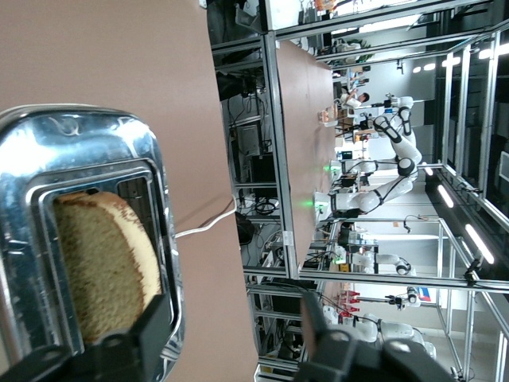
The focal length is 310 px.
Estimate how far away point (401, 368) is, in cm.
9.2
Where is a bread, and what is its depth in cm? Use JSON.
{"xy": [104, 267], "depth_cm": 19.7}
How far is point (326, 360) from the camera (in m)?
0.094
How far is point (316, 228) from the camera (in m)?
2.153
